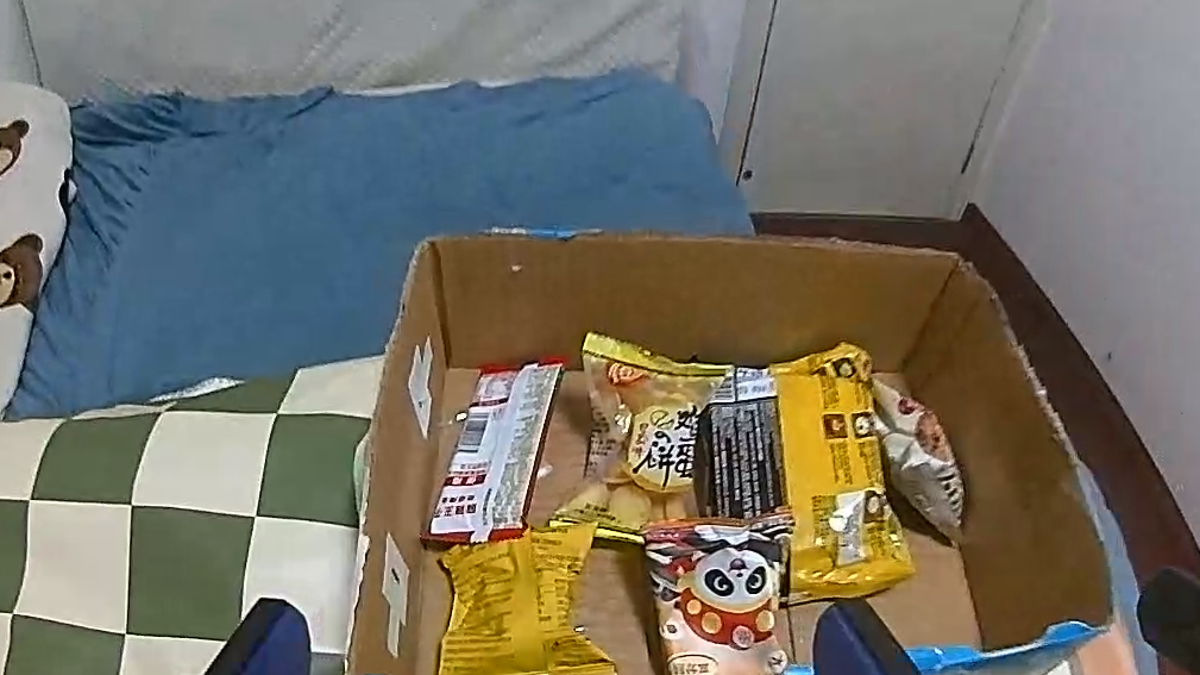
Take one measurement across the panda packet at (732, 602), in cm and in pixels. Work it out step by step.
True span: about 6.2 cm
Edges: (652, 607), (782, 600)
Apparent span = sqrt((782 - 652)^2 + (607 - 600)^2) = 130 px
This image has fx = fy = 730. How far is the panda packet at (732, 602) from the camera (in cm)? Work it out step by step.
Distance = focal length * true span / apparent span = 730 * 6.2 / 130 = 34.8 cm
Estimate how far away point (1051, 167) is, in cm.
159.1
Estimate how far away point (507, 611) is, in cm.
32.6
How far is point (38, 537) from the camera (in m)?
0.342
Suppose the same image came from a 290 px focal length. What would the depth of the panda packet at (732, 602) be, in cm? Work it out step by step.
Distance = focal length * true span / apparent span = 290 * 6.2 / 130 = 13.8 cm
